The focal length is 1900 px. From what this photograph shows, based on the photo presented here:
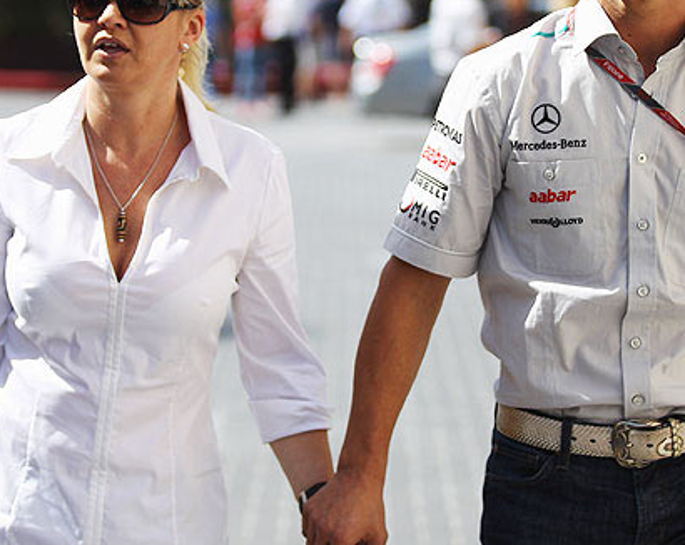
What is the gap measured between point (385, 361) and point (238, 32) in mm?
22630

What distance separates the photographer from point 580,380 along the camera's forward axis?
317 cm

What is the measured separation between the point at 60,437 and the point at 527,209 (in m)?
0.86

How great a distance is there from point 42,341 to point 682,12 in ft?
3.99

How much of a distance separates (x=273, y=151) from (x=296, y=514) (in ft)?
11.7

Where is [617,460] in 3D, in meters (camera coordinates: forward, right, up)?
(3.16, 0.46, -0.31)

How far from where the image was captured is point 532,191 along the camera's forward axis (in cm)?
316

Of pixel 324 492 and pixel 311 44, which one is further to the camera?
pixel 311 44

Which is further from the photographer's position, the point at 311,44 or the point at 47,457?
the point at 311,44

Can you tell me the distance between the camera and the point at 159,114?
10.9ft

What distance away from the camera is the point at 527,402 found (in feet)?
10.6

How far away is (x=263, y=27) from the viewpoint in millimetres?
25483

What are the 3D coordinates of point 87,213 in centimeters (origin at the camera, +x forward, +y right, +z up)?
(320, -43, 10)

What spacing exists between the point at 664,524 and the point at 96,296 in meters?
1.02

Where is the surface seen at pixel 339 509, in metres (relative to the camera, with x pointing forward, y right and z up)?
(3.28, 0.00, -0.41)

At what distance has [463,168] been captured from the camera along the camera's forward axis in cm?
319

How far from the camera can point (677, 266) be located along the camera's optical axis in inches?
124

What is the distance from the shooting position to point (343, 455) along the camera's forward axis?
3.33 meters

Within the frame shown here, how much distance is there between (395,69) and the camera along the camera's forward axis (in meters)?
22.1

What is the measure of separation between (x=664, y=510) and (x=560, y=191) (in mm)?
558
